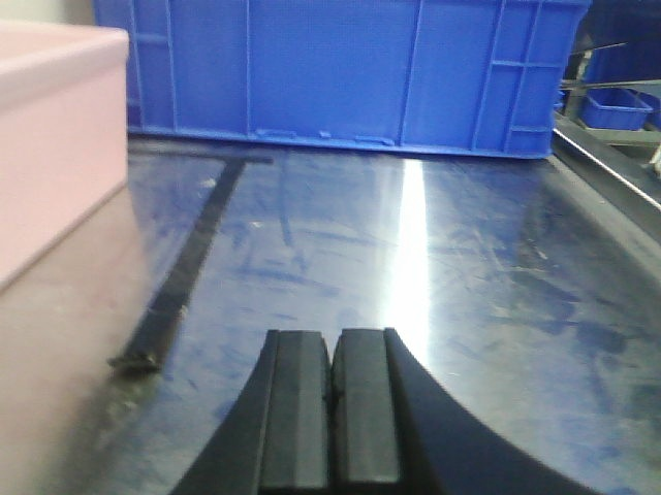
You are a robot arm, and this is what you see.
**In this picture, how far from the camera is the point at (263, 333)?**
~24.1cm

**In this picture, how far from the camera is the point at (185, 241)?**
~30.9cm

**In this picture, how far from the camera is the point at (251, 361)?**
~22.3cm

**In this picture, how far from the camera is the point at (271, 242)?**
~31.6cm

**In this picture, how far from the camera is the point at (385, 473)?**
~7.4cm

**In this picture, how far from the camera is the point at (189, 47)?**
~42.7cm

